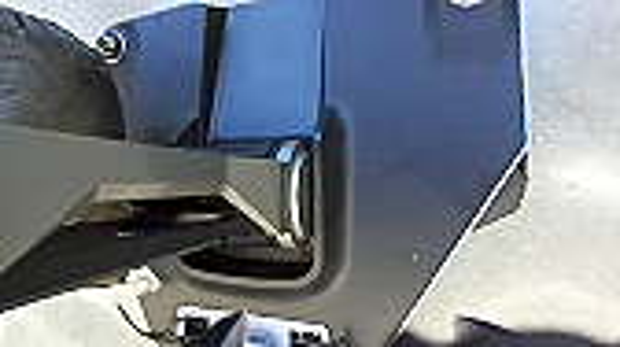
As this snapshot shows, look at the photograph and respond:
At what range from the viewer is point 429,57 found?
0.38m

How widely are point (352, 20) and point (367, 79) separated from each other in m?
0.08

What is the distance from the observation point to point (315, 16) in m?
0.45

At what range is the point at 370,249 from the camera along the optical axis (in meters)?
0.38

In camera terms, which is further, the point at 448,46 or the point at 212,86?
the point at 212,86

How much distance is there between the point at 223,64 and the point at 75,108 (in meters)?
0.26

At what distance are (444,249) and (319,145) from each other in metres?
0.18

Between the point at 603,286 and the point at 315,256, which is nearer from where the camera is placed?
the point at 315,256

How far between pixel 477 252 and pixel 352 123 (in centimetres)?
40.4

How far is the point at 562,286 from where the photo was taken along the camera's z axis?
0.58m

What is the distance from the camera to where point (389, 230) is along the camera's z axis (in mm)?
372

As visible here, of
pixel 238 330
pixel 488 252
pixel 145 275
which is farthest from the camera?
pixel 488 252

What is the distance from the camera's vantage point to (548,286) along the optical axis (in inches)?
23.23

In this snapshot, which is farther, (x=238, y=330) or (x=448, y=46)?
(x=448, y=46)

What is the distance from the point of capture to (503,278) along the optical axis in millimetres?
611

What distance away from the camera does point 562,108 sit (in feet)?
1.86

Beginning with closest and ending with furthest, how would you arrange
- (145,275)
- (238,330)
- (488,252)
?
1. (238,330)
2. (145,275)
3. (488,252)

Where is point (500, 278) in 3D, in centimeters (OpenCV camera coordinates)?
(35.1, 19.4, 61.3)

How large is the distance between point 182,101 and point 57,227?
377 mm

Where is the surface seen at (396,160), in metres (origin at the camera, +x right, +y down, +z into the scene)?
(0.099, -0.014, 0.377)

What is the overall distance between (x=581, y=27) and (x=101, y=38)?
79.9cm

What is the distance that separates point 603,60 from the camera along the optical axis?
546 mm

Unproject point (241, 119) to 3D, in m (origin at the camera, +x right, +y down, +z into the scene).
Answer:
(-0.097, -0.077, 0.481)
